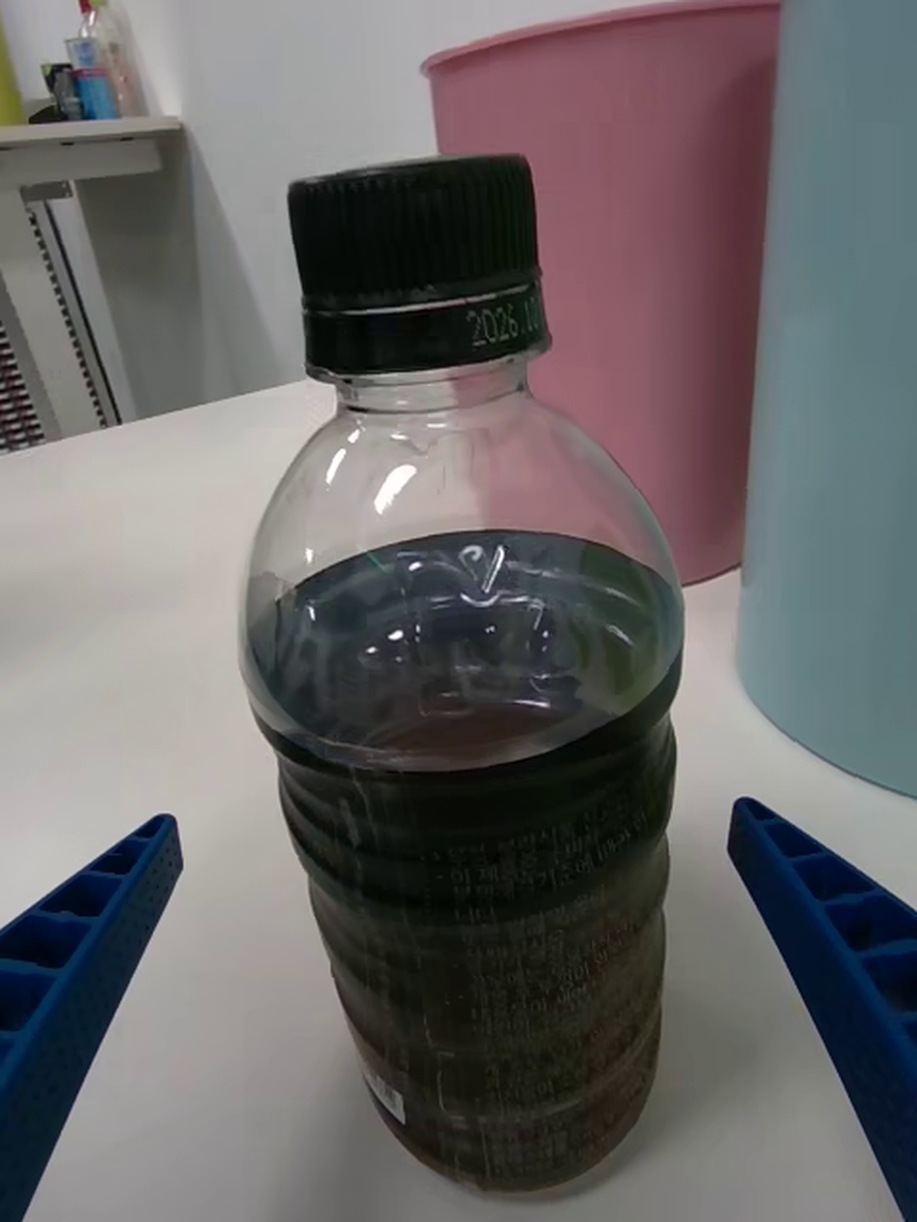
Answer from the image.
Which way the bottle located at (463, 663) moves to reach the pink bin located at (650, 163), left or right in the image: right.
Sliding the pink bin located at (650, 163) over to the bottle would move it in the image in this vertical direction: down.
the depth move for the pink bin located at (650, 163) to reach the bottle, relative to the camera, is closer
